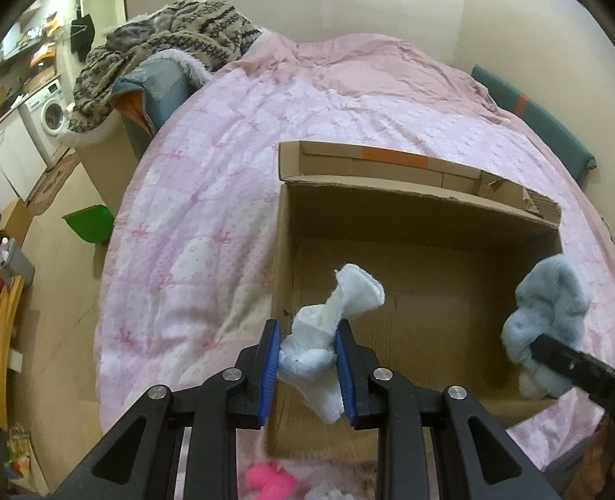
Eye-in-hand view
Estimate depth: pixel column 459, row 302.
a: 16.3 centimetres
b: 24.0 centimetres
b
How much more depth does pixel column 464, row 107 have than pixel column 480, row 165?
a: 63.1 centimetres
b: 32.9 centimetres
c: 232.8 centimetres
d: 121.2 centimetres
b
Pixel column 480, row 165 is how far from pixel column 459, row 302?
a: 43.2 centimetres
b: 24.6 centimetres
a
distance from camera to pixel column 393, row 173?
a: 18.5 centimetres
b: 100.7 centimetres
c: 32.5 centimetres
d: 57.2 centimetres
c
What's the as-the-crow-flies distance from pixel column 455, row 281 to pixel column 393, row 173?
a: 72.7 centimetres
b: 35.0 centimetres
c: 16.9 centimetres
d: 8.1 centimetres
c
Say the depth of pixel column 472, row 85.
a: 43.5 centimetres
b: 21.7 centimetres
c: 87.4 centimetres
c
